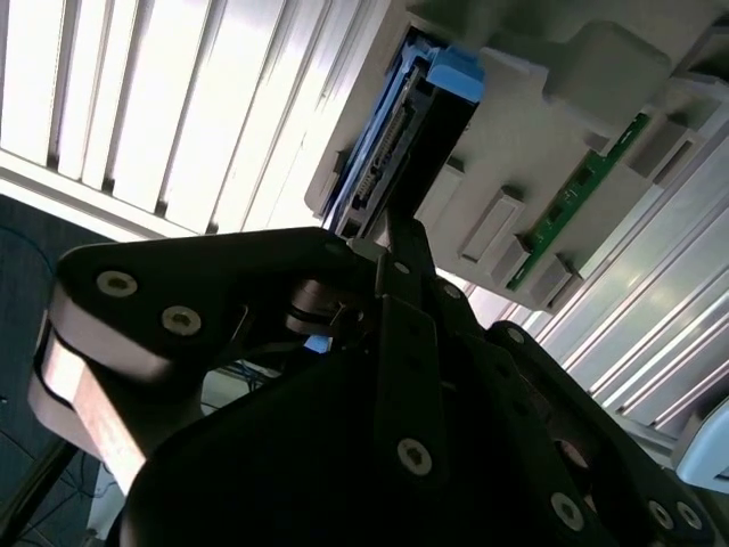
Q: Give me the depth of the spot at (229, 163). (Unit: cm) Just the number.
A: 31.2
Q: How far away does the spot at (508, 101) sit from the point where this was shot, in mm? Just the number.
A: 275
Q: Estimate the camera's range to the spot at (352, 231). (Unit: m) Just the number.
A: 0.164
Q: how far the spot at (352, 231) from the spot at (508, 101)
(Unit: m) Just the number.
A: 0.170
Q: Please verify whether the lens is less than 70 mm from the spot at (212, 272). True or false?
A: False.
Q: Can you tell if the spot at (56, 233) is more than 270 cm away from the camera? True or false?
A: False.
